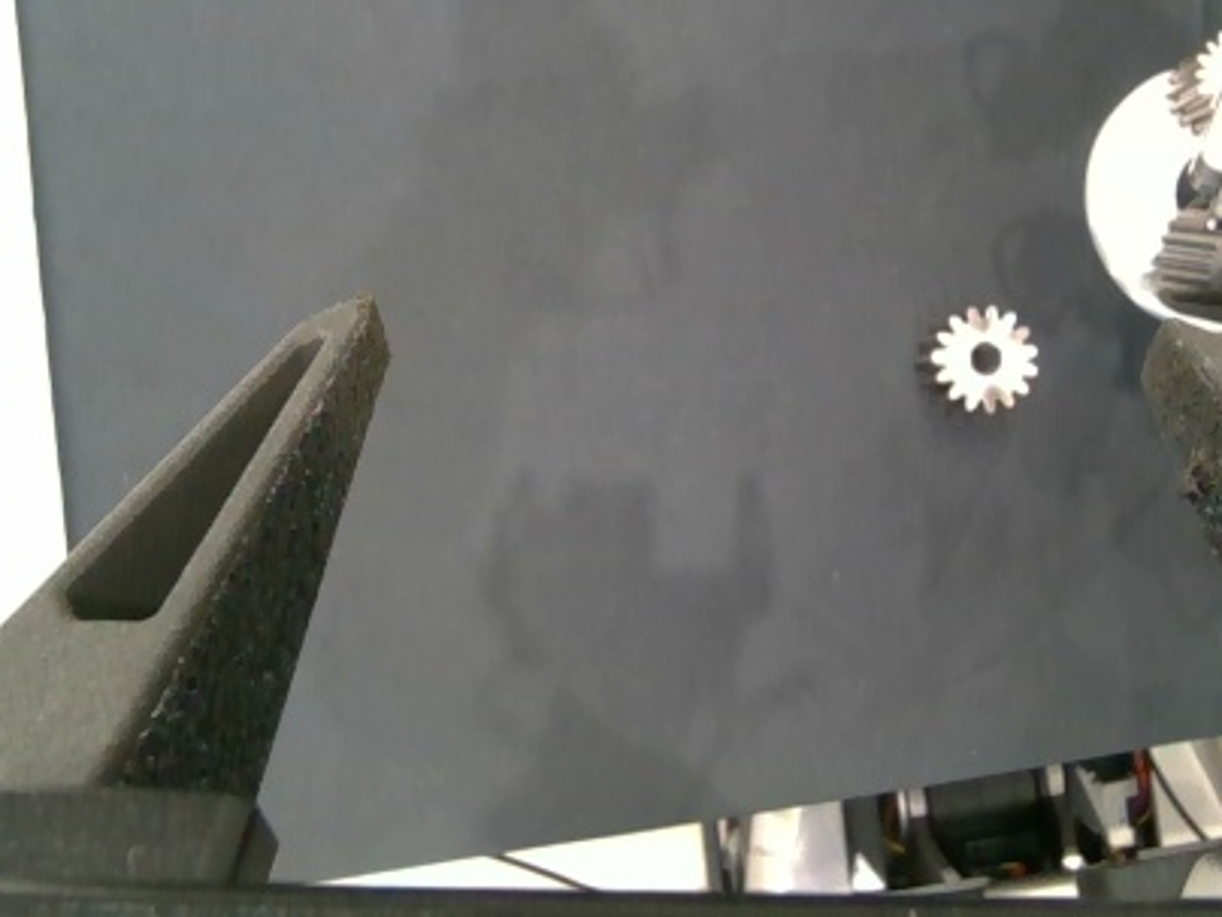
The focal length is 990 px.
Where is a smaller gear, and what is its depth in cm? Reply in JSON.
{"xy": [984, 355], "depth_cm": 47.0}
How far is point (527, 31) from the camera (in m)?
0.487
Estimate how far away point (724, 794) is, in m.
0.468
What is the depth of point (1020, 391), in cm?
49.4
